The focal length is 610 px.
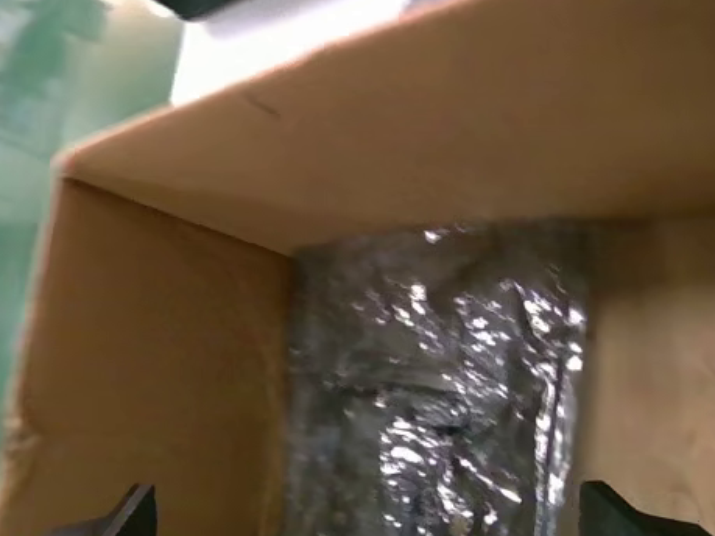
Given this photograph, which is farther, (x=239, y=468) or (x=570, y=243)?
(x=239, y=468)

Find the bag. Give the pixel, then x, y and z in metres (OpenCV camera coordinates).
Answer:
(443, 405), at (0.038, 0.061, 0.276)

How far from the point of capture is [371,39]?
0.490 ft

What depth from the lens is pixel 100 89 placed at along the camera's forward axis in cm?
220.3

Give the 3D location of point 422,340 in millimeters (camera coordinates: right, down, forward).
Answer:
(30, 34, 289)

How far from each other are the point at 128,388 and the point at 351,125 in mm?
151

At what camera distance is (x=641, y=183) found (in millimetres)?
217

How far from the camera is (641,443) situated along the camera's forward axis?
231mm

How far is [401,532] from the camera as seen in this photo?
273mm

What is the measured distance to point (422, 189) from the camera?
23.8 centimetres

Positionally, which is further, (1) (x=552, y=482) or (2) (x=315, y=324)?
(2) (x=315, y=324)

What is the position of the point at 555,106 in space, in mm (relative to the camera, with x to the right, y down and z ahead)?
(56, -46, 173)

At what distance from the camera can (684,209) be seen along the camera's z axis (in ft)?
0.77

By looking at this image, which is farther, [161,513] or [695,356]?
[161,513]

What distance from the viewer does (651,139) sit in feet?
0.61

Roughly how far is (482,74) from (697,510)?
0.17m

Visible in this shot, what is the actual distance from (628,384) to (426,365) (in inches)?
3.41

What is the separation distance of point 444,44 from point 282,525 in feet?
0.83
